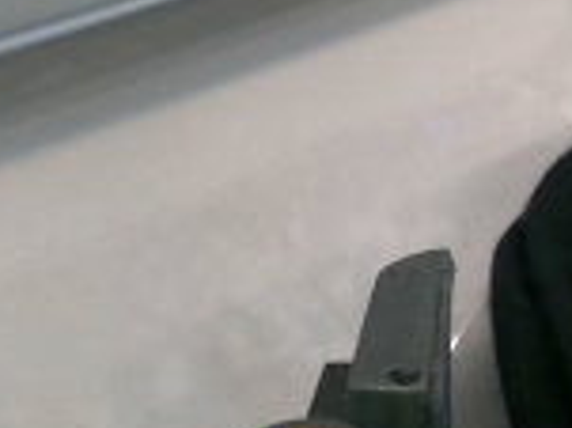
Measured from the camera, the closer of the surface at (123, 183) and the surface at (543, 384) is the surface at (543, 384).
Relative to the camera, the surface at (126, 100) sits at a depth of 14.9 centimetres.
Depth-wise, of the surface at (566, 130) and the surface at (494, 407), the nearer is the surface at (494, 407).
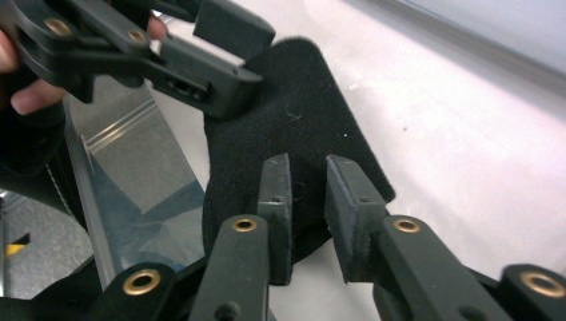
Measured from the camera, the closer of the surface at (462, 261) and the surface at (323, 22) is the surface at (462, 261).
Relative to the camera, the surface at (287, 46) sits at a depth of 12.8 centimetres.
